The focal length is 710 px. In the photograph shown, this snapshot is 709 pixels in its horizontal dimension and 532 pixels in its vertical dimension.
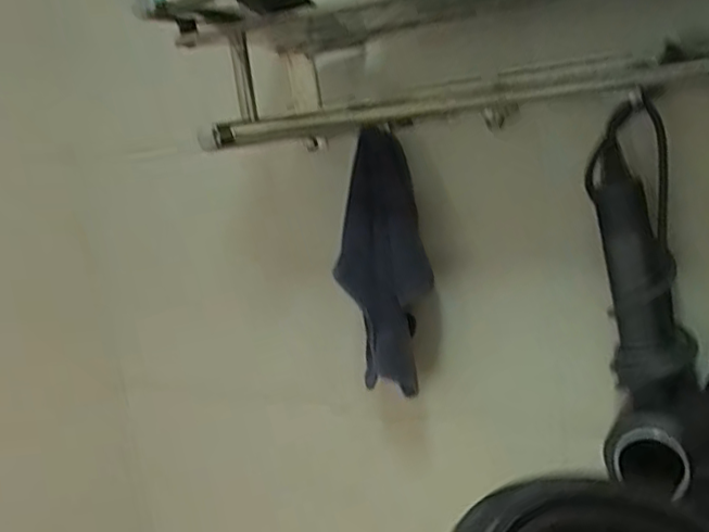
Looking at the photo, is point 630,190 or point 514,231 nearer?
point 630,190

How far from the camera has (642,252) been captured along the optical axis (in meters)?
0.546

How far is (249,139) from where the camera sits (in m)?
0.638

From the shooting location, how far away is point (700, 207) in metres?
0.574

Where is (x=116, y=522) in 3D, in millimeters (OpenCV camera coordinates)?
(-257, 278, 780)

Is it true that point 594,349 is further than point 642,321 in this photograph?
Yes

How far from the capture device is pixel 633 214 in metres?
0.540

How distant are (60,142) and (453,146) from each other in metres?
0.441

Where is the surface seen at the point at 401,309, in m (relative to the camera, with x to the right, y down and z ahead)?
(0.041, 0.038, 0.619)

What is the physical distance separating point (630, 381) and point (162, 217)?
1.826ft

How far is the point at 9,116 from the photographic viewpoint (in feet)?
2.411

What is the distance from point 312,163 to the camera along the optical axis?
0.730m

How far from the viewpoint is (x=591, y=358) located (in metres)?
0.710

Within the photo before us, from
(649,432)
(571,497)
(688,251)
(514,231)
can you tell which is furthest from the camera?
(514,231)

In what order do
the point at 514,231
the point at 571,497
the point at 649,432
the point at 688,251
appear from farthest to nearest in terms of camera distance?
the point at 514,231, the point at 688,251, the point at 649,432, the point at 571,497

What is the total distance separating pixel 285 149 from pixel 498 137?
0.209 meters

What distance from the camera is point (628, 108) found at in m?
0.530

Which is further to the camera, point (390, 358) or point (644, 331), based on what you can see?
point (390, 358)

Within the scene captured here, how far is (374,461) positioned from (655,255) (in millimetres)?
381

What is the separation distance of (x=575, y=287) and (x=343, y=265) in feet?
0.744

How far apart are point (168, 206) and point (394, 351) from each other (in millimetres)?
355

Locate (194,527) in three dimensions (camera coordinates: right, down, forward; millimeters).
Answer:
(-176, 289, 795)

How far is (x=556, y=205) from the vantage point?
63.5 cm
